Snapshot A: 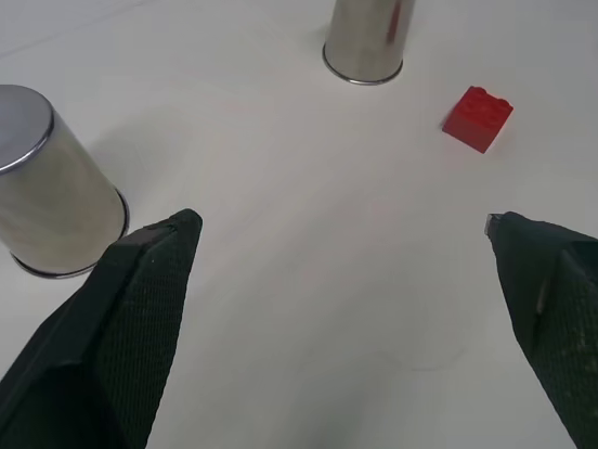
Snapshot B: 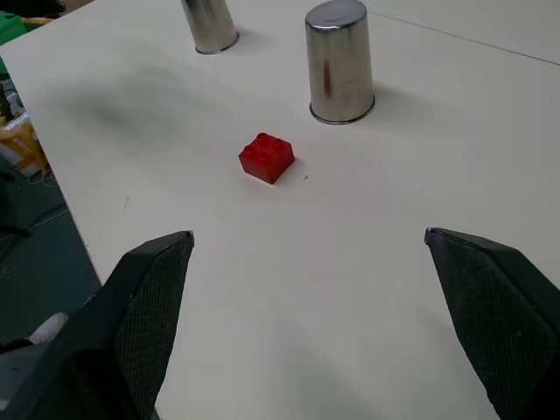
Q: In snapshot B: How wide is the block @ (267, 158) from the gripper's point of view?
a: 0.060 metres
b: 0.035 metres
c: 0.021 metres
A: b
